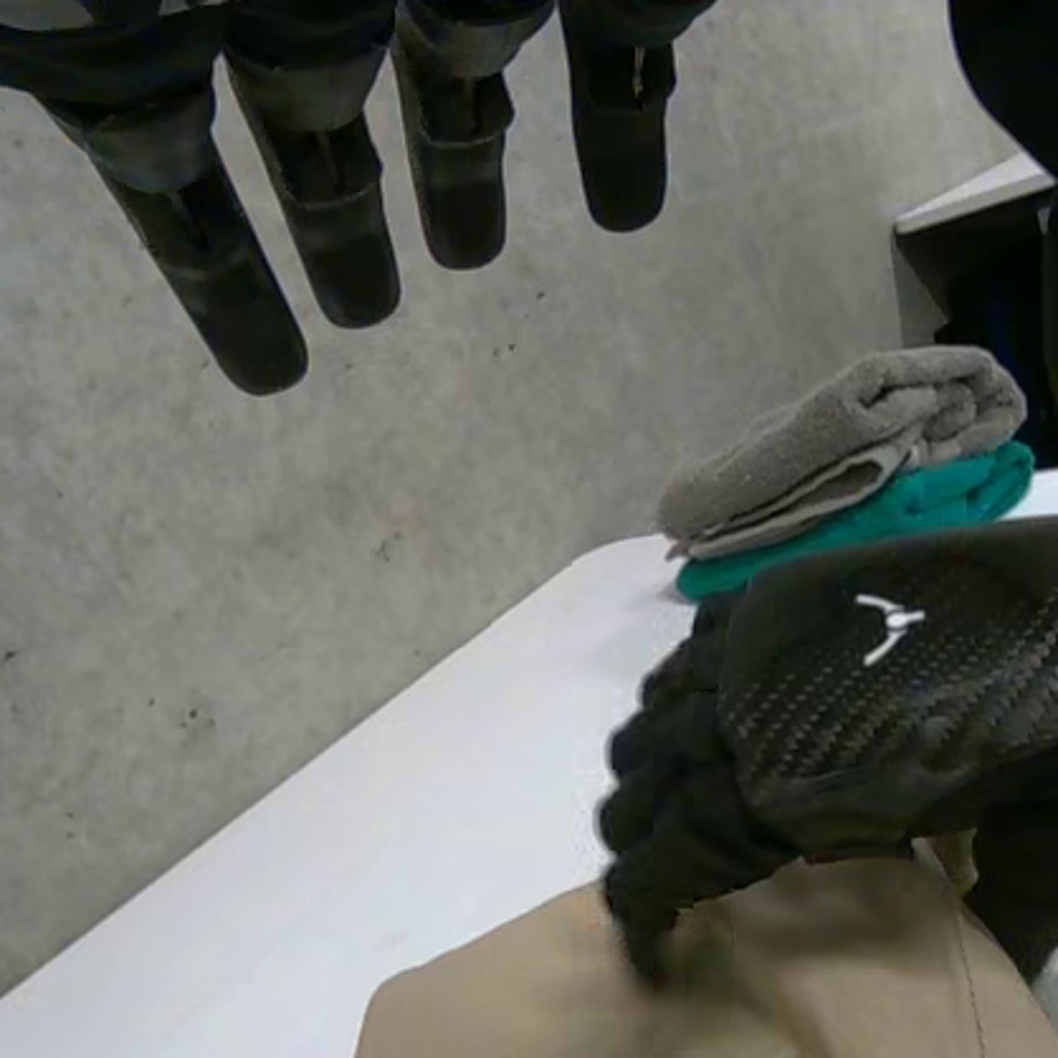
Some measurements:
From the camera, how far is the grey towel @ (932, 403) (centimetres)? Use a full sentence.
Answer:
From where the picture was taken, the grey towel @ (932, 403) is about 61.1 cm away.
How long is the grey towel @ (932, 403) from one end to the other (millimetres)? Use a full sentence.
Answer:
Based on the photo, the length of the grey towel @ (932, 403) is estimated at 248 mm.
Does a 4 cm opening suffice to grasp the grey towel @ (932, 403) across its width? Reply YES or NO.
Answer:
NO
